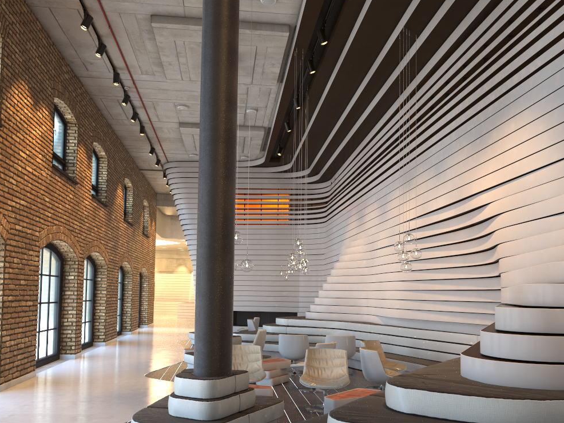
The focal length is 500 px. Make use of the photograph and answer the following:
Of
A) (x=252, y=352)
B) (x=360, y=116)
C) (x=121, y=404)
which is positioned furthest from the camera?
(x=360, y=116)

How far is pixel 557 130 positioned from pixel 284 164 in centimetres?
1264

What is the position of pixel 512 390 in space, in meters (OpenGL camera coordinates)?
(1.49, -1.15, -3.15)

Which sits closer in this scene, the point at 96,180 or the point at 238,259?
the point at 96,180

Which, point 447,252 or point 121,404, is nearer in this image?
point 121,404

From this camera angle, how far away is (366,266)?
11496 mm

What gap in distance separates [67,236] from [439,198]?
7.41 metres

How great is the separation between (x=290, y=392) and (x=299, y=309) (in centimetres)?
955

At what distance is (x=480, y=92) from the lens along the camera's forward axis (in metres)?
6.82

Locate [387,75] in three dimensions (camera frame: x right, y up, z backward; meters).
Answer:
(1.95, 2.50, -9.67)

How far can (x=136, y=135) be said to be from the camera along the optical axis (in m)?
15.2

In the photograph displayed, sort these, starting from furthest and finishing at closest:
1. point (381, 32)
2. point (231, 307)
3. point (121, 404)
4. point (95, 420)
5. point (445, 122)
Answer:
point (381, 32) → point (445, 122) → point (121, 404) → point (95, 420) → point (231, 307)

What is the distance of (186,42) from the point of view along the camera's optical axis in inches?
371

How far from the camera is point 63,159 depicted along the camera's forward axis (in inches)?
438

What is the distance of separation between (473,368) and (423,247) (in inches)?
213

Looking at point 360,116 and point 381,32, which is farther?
point 360,116

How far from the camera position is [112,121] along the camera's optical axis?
14067 mm

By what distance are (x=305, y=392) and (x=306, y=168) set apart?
1071cm

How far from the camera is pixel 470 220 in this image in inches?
279

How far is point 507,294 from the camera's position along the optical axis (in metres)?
5.17

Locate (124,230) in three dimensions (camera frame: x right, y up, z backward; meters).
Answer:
(-5.11, -0.63, -16.35)

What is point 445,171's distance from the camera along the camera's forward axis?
7750mm

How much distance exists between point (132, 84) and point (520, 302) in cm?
984
